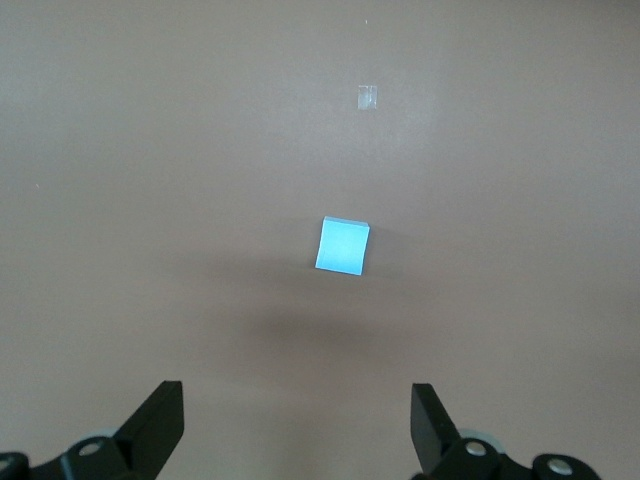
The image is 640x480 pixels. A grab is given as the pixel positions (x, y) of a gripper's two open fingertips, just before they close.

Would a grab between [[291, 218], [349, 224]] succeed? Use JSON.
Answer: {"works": false, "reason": "finger_hits_object"}

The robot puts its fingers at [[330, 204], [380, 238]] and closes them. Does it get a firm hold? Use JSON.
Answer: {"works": false, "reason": "slips"}

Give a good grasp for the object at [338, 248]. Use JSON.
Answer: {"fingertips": [[313, 238], [370, 248]]}

